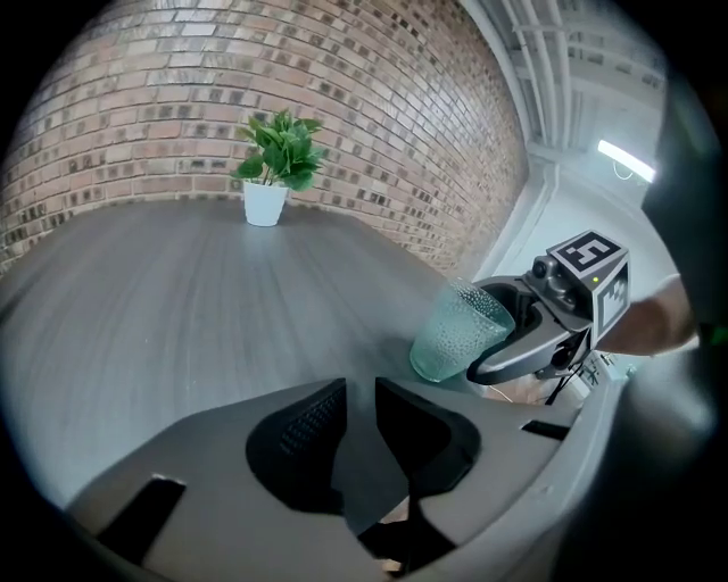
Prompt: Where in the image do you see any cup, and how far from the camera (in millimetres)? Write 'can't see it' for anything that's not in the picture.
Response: x=455, y=335, 134 millimeters

